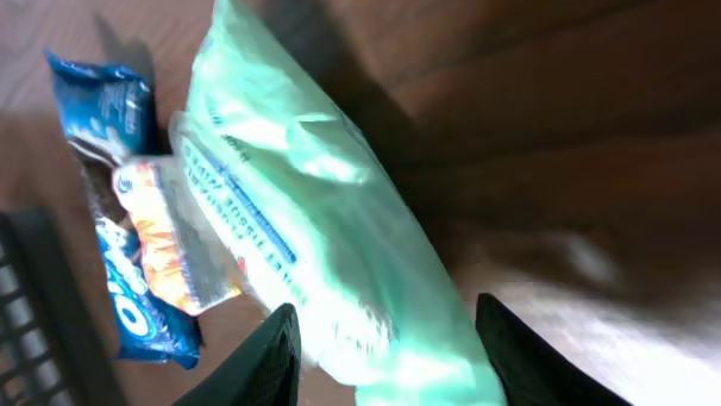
Operator: Seen from my wrist camera, is the blue packet above or below my line, and how far?
Robot: Just 36 mm up.
